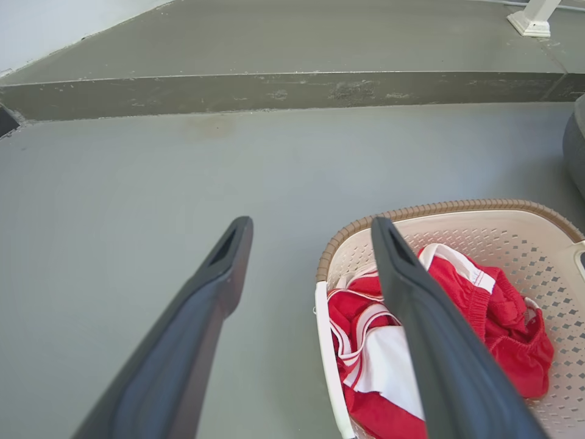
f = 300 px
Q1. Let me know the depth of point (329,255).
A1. 26.9 centimeters

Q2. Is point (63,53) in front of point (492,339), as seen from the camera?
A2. No

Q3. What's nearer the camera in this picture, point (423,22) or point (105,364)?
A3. Point (105,364)

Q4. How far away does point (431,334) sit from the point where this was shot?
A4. 6.4 centimeters

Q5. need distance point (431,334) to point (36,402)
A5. 44.9 centimeters

